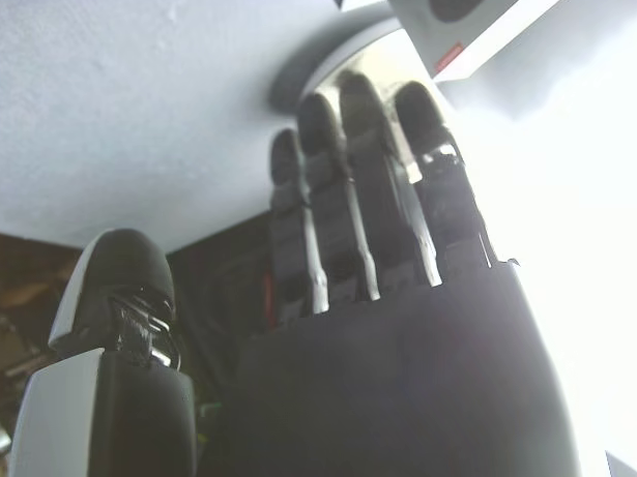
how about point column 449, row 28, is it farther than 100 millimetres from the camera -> yes
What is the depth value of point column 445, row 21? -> 19.1 centimetres
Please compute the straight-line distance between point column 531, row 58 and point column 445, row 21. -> 39.7 centimetres
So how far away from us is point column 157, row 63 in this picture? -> 24.5 centimetres
